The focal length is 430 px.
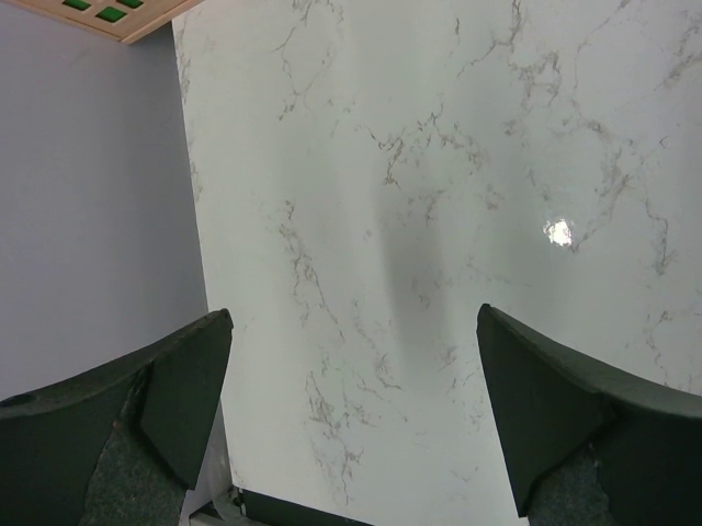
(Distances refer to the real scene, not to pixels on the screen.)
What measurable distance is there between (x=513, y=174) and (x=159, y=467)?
0.563ft

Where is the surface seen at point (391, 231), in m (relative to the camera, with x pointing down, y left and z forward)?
(-0.017, -0.018, 0.227)

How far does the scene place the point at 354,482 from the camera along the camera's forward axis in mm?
255

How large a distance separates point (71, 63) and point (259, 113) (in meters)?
0.155

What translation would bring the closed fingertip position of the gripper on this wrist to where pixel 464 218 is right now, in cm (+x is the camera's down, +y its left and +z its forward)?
(-4.1, -5.3, 5.6)

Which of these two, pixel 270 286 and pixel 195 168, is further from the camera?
pixel 195 168

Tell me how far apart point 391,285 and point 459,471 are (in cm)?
10.1

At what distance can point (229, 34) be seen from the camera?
27.8 centimetres

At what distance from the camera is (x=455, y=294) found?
8.29 inches

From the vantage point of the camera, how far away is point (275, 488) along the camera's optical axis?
29.3 centimetres

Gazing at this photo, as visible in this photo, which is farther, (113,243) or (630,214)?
(113,243)

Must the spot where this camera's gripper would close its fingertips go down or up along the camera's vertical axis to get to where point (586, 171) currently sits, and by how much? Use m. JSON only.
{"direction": "up", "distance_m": 0.057}

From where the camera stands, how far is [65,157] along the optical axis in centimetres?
29.6

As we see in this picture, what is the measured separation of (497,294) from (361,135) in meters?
0.109

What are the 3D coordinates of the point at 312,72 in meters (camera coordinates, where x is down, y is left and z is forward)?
(-0.110, 0.026, 0.245)

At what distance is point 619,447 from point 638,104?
0.484 feet

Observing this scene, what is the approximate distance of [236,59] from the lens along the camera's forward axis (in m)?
0.277

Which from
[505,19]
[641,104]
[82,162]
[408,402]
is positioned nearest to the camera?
[641,104]

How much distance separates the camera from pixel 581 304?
0.593 feet

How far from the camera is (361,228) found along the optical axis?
0.776ft

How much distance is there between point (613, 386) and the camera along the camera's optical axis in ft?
0.259

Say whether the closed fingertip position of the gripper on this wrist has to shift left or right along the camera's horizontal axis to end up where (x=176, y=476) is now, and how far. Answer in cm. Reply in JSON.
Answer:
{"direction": "left", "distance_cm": 4.2}

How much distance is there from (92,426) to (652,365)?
18.9 cm

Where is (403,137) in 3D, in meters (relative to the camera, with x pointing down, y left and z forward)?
(-0.065, -0.023, 0.218)

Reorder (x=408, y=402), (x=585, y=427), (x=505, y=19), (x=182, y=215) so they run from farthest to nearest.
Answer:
(x=182, y=215) > (x=408, y=402) > (x=505, y=19) > (x=585, y=427)

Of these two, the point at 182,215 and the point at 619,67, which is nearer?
the point at 619,67

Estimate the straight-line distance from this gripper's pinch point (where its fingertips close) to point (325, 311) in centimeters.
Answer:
10.8
